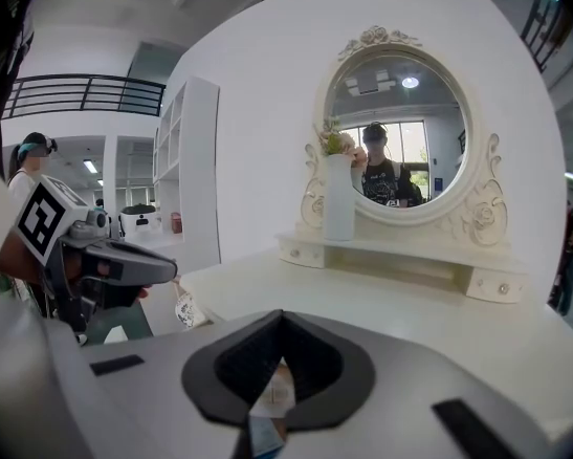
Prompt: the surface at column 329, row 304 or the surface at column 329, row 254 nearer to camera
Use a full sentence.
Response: In this photo, of the surface at column 329, row 304 and the surface at column 329, row 254, the one closer to the camera is the surface at column 329, row 304.

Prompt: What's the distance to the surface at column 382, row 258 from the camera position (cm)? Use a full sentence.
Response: The range from the camera to the surface at column 382, row 258 is 42.3 cm.

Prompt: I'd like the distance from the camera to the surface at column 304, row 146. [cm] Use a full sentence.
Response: From the lens, the surface at column 304, row 146 is about 58.8 cm away.

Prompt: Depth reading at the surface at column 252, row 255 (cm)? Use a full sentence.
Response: The surface at column 252, row 255 lies at roughly 60.7 cm from the camera.

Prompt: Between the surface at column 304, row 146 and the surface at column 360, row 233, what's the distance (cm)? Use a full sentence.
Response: The distance separating the surface at column 304, row 146 and the surface at column 360, row 233 is roughly 39.8 cm.

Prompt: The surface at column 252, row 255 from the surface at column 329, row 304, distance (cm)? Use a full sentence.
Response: The 3D distance between the surface at column 252, row 255 and the surface at column 329, row 304 comes to 38.8 cm.

